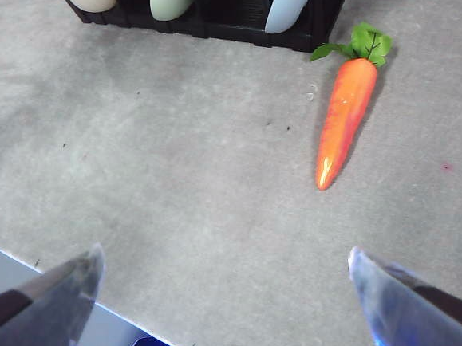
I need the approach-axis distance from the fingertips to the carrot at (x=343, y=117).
9.5 inches
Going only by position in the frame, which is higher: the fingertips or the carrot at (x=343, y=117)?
the carrot at (x=343, y=117)
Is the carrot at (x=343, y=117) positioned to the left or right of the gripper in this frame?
right
